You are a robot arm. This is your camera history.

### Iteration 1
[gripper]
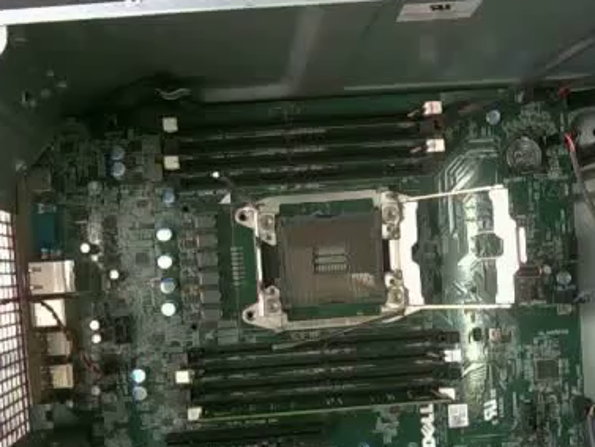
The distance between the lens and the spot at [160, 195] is 34.6 cm.
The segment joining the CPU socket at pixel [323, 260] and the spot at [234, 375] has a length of 8.1 cm.
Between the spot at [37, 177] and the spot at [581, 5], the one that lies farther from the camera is the spot at [37, 177].
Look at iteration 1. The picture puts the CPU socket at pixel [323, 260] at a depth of 35.1 cm.

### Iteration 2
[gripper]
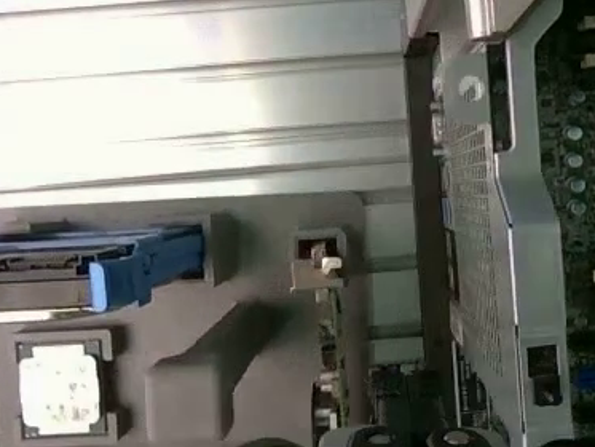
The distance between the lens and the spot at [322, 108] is 36.2 cm.
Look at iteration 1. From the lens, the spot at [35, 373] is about 30.9 cm away.
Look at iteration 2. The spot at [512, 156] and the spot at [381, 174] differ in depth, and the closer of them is the spot at [512, 156].
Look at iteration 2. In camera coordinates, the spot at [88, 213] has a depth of 37.5 cm.
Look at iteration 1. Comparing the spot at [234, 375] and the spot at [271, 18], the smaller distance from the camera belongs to the spot at [271, 18].
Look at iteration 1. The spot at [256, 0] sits 20.7 cm from the camera.
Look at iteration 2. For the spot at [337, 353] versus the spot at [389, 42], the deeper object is the spot at [389, 42].
